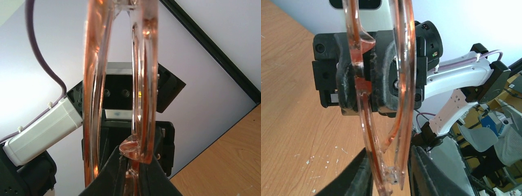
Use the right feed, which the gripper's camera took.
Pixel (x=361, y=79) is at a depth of 6.5 centimetres.
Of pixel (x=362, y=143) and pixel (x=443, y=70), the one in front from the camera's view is pixel (x=443, y=70).
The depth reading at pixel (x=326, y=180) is 32.4 centimetres.
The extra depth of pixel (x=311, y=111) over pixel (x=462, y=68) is 9.4 centimetres.
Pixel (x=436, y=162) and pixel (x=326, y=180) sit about 52.1 centimetres from each other.
